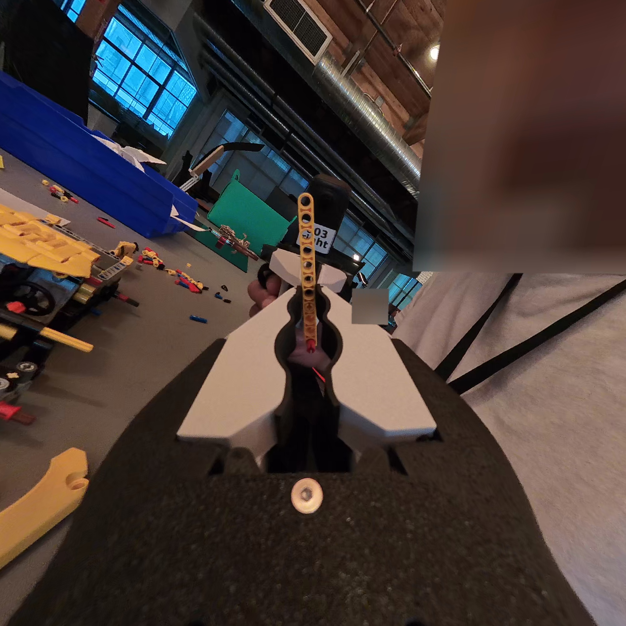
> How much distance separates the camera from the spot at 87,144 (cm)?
43.4 cm.
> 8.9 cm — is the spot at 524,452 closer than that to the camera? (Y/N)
N.
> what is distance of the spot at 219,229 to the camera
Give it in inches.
55.5 in.
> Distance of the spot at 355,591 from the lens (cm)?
3.9 cm.
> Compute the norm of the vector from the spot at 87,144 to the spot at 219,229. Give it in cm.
100.0 cm.
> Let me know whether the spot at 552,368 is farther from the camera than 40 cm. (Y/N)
N.
